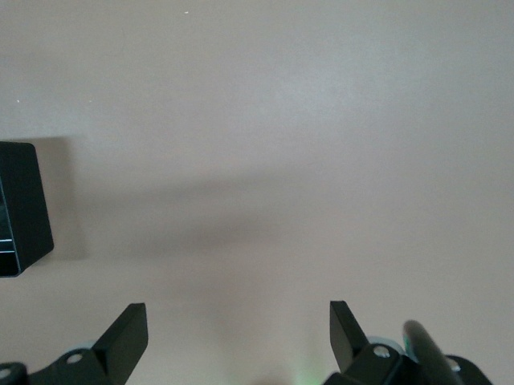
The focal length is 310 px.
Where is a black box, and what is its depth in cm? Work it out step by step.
Position in the image: (26, 232)
Opposite edges: (26, 143), (26, 267)
Apparent size = 267 - 143 = 124 px
True size ≈ 22.9 cm
Depth = focal length * true size / apparent size = 310 * 22.9 / 124 = 57.2 cm
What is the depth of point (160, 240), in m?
0.625
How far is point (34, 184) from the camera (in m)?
0.590
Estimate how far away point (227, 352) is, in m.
0.667
